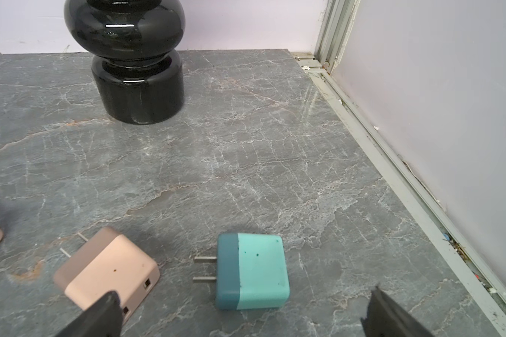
Q1. How far does the TCP still need to travel forward to reach the level of the teal cube plug at <252, 270>?
Options: 40 millimetres | 56 millimetres
A1. 56 millimetres

Q2. Is the pointing axis of your fingers within 26 millimetres of the teal cube plug at <252, 270>?
Options: No | Yes
A2. No

